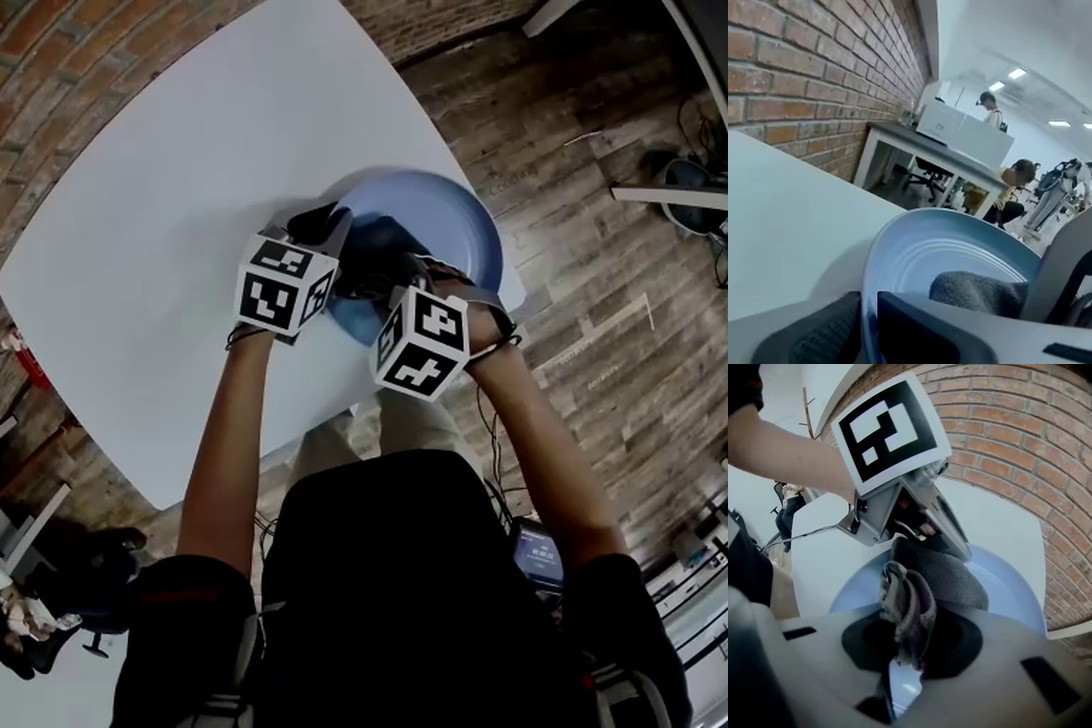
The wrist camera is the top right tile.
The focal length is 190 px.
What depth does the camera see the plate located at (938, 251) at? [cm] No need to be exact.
18 cm
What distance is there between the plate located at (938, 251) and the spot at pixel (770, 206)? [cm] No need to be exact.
17 cm
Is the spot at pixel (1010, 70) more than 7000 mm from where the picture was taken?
no
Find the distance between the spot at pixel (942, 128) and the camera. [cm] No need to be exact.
131 cm
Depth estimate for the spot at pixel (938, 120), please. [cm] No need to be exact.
129 cm
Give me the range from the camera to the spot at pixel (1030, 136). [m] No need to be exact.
4.31 m
